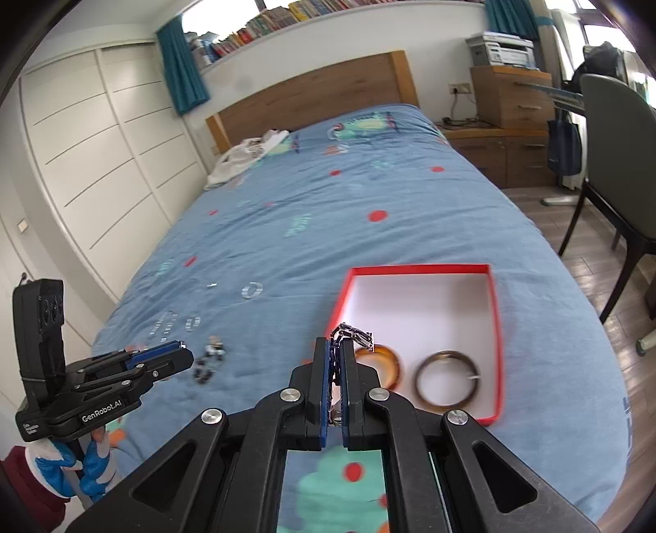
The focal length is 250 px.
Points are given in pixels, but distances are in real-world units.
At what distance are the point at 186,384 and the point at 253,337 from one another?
0.159m

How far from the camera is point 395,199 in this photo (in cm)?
58.2

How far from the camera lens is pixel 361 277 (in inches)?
14.99

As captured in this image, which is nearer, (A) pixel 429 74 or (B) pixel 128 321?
(B) pixel 128 321

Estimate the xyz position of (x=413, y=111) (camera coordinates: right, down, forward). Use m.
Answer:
(0.457, -0.967, 1.171)

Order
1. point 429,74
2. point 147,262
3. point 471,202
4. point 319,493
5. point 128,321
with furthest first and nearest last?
point 429,74
point 147,262
point 128,321
point 471,202
point 319,493

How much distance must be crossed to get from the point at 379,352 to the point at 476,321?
132mm

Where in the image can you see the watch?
(354, 334)

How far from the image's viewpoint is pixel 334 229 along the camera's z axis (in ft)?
1.819

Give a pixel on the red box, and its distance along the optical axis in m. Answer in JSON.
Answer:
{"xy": [496, 328], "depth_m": 0.237}

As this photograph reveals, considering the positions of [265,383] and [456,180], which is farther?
[456,180]

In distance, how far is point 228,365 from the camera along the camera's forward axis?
0.359 meters

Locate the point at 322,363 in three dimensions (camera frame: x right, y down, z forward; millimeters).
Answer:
(-4, 33, 97)

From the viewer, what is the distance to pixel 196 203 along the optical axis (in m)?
1.291

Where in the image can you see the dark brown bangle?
[446,383]

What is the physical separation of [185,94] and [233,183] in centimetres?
114.1

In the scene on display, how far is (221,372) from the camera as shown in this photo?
0.352 meters

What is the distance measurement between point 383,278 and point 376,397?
302 millimetres

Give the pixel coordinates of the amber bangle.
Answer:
(391, 362)

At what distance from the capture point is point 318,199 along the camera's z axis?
0.705 m

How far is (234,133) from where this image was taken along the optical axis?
5.374 feet
